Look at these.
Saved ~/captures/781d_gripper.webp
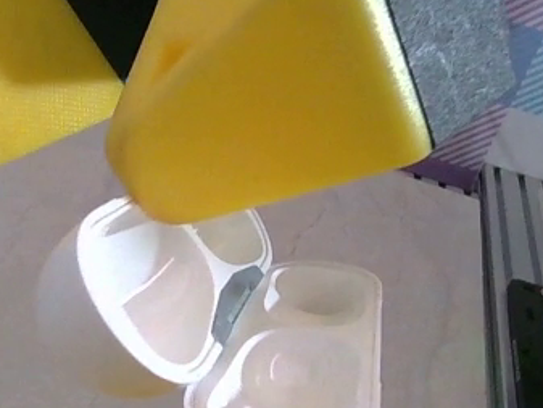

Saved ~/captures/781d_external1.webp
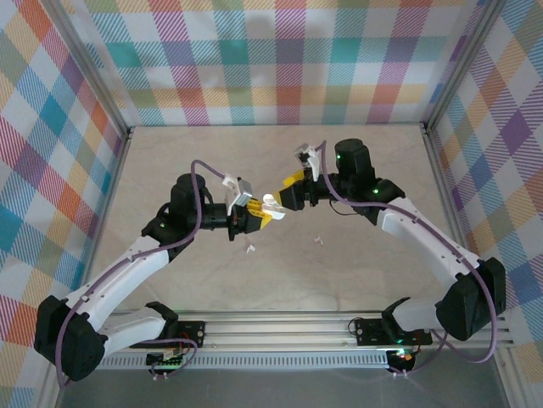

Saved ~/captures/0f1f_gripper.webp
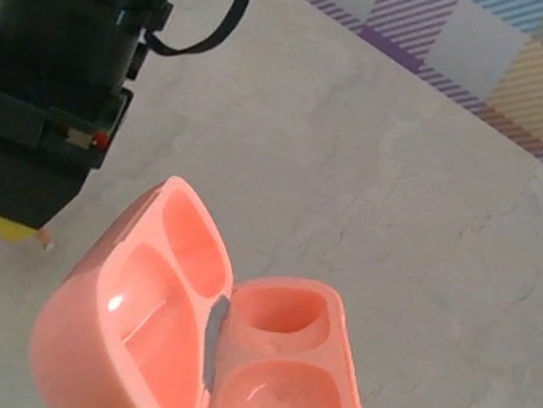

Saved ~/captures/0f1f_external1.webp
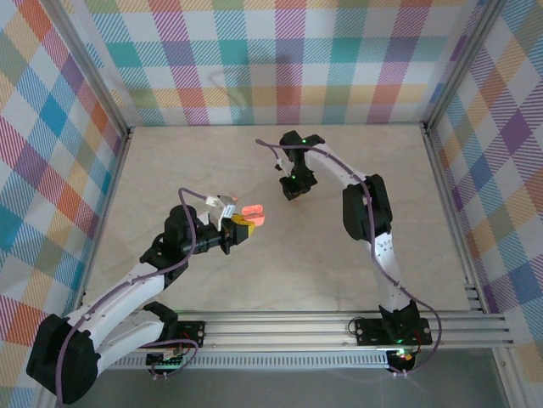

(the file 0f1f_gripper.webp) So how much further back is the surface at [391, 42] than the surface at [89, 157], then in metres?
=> Approximately 0.525 m.
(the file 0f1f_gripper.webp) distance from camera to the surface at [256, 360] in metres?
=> About 0.085 m from the camera.
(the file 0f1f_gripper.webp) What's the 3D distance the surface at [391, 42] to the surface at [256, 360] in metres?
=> Just about 0.748 m.
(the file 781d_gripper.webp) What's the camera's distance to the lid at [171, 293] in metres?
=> It's 0.073 m away.
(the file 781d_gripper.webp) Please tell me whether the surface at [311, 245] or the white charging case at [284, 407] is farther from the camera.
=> The farther one is the surface at [311, 245].
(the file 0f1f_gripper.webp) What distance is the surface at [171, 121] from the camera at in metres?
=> About 0.474 m from the camera.
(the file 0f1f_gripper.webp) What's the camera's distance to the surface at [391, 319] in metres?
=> The camera is 0.402 m from the surface at [391, 319].
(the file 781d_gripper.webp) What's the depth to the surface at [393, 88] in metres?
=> Its depth is about 0.077 m.
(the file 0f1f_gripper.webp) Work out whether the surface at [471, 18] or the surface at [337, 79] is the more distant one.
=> It would be the surface at [471, 18].
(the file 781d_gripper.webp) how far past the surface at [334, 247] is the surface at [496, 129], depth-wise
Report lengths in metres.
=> Depth difference is 0.165 m.
